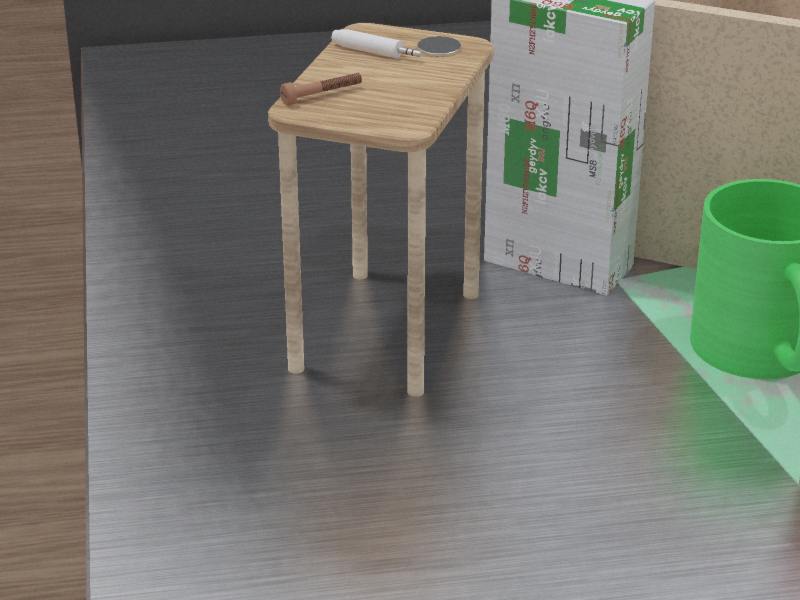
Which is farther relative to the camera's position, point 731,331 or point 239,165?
point 239,165

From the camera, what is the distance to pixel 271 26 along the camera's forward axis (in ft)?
4.593

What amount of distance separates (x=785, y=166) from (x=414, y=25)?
18.91 inches

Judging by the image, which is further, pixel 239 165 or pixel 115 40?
pixel 115 40

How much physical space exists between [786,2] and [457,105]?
1.368 feet

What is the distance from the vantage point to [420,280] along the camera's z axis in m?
0.921

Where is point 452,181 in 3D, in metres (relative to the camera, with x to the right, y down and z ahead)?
(0.036, -0.081, 1.177)

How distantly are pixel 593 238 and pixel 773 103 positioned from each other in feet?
0.433

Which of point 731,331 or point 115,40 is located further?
point 115,40

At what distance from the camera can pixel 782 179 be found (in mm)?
1022

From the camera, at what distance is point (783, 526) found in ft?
2.836

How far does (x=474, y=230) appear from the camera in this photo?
1.023 metres

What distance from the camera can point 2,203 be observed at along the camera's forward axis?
10.012 ft

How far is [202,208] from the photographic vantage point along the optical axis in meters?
1.145

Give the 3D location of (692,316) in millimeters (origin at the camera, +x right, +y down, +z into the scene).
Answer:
(170, 10, 1000)

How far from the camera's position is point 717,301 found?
0.962m

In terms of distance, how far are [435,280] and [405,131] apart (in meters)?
0.207
